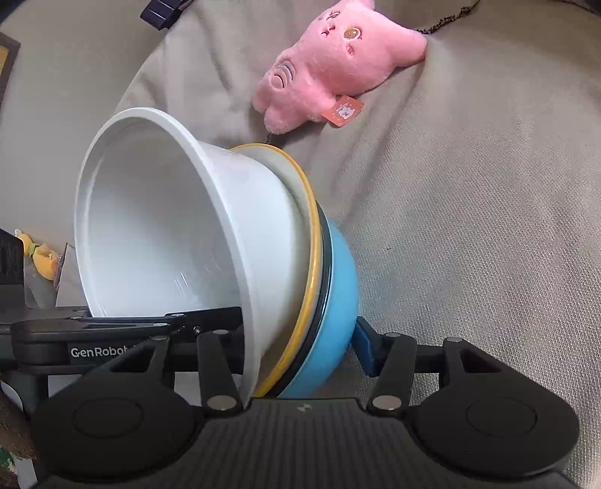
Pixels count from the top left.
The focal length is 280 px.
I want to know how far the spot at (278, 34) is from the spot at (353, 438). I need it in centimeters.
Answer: Around 45.1 cm
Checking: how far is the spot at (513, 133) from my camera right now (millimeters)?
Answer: Around 141 mm
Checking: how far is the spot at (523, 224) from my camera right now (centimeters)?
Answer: Around 12.2 cm
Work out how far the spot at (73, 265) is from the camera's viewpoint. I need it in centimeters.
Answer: Around 57.3 cm
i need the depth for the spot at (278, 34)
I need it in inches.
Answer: Around 12.6 in
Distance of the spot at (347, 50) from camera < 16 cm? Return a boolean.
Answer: False
